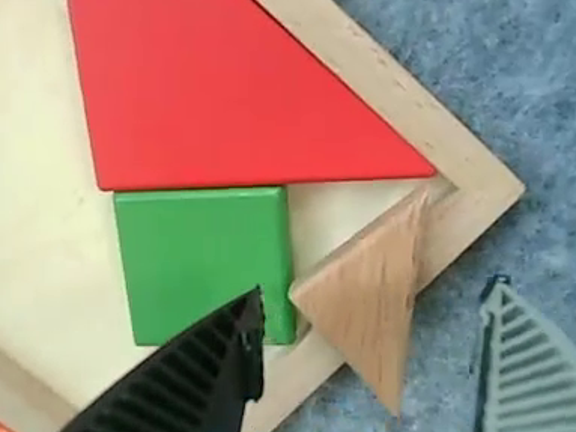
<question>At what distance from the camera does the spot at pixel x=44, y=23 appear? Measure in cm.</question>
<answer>~13.8cm</answer>
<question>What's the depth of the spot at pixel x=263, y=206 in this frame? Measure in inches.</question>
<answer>~5.4in</answer>
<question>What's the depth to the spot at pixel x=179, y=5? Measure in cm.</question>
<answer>~12.7cm</answer>
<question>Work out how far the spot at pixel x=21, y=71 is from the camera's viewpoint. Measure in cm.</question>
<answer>~14.2cm</answer>
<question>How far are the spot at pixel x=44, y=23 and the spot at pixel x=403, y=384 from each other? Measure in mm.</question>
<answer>~105mm</answer>
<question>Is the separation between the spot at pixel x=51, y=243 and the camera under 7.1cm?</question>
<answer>no</answer>
